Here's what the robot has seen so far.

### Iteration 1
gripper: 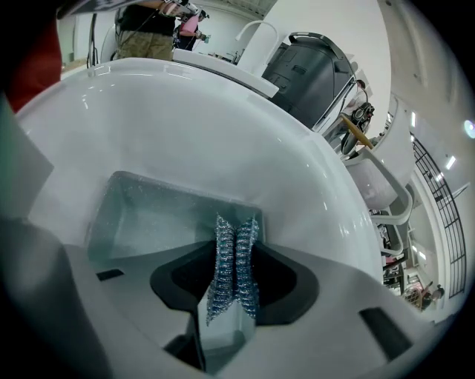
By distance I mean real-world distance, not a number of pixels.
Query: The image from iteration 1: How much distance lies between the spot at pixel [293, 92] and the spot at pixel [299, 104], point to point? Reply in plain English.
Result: They're about 4 inches apart.
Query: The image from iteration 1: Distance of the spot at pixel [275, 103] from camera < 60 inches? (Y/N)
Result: Y.

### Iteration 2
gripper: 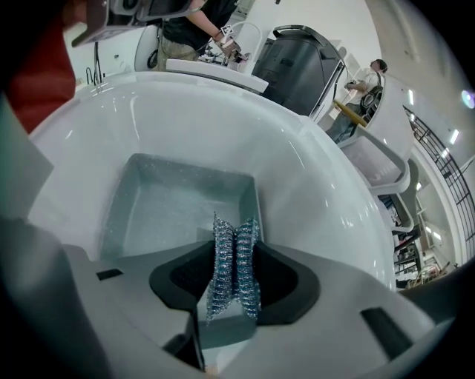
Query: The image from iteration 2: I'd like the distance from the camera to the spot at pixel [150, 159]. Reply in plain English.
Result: 4 inches from the camera.
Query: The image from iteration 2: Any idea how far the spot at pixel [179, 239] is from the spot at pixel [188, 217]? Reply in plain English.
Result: I get 1 inch.
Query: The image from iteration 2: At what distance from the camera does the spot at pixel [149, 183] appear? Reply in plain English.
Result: The spot at pixel [149, 183] sits about 5 inches away.
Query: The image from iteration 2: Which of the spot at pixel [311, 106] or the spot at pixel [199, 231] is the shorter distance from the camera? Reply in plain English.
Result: The spot at pixel [199, 231] is closest.
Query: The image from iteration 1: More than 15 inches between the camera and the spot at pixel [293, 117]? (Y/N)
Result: Y.
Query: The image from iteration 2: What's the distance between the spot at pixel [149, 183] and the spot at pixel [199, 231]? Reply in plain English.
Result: Estimated: 4 inches.
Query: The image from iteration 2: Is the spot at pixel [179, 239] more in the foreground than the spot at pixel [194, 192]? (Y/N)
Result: Y.
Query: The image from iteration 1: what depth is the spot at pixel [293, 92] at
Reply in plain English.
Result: About 23 inches from the camera.
